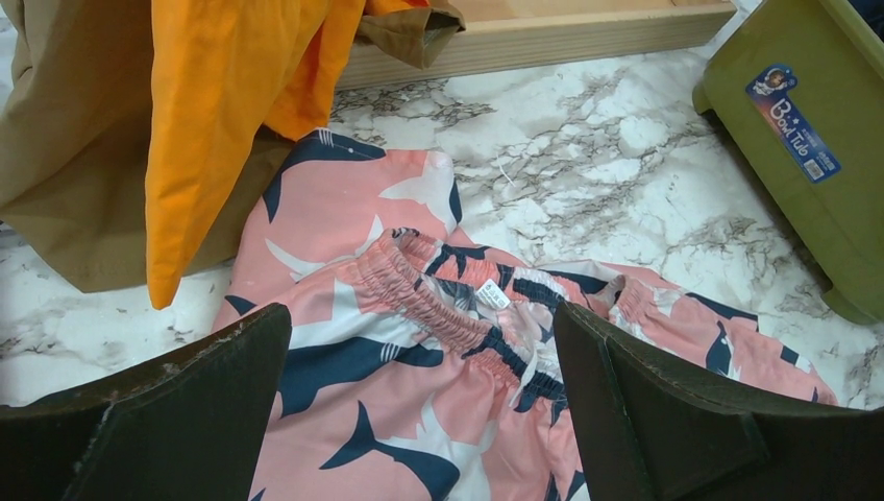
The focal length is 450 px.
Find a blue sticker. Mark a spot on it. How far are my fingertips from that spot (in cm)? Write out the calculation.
Where the fingertips would meet: at (424, 313), depth ≈ 14.9 cm
Blue sticker: at (768, 89), depth ≈ 44.4 cm
Ahead = object depth − fingertip depth = 44.4 − 14.9 = 29.5 cm
Right of the fingertips ≈ 32.8 cm
Down from the fingertips ≈ -18.5 cm
Total distance = √(ahead² + right² + down²) = √(29.5² + 32.8² + (-18.5)²) = 47.8 cm
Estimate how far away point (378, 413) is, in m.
0.264
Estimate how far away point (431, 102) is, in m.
0.434
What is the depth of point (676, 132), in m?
0.509
